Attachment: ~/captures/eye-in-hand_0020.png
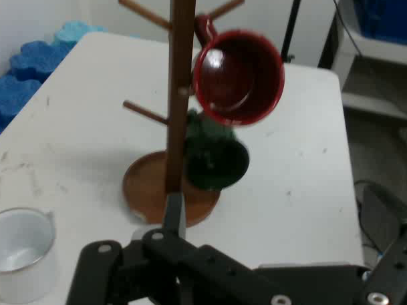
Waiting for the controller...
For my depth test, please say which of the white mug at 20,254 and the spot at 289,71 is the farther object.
The spot at 289,71
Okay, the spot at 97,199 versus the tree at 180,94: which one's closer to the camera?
The tree at 180,94
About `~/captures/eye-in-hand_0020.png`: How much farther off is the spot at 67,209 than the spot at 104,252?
Approximately 17.8 inches
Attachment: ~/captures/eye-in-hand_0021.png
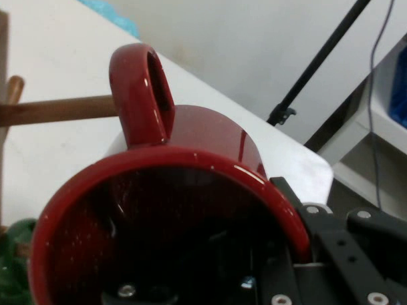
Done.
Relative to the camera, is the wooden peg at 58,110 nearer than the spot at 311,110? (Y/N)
Y
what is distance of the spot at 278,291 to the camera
Approximately 3.9 inches
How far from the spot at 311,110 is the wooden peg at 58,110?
Approximately 40.3 inches
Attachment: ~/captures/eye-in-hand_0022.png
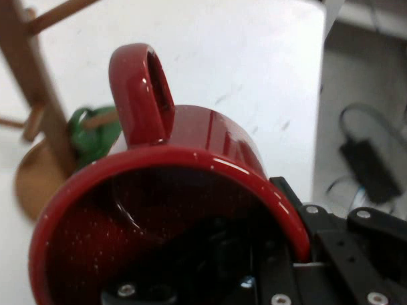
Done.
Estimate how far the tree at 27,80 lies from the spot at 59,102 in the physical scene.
Approximately 1.6 inches
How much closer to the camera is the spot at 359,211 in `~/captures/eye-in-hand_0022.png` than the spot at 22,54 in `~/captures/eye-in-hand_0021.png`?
16.4 inches
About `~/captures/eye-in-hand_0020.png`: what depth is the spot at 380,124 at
Approximately 71.6 inches
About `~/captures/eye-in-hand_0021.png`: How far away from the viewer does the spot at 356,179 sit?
Approximately 48.5 inches
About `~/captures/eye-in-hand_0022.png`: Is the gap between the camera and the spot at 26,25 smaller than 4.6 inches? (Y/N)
N
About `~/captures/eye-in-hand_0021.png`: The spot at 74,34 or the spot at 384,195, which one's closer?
The spot at 74,34
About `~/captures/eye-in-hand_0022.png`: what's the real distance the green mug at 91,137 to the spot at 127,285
Approximately 11.2 inches
